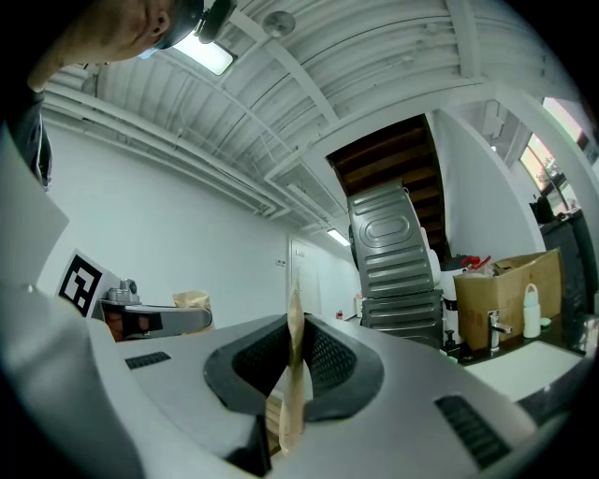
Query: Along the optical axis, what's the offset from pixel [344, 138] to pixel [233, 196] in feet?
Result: 1.7 feet
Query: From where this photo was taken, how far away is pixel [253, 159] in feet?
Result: 5.3 feet
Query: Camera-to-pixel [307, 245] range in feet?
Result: 10.2 feet
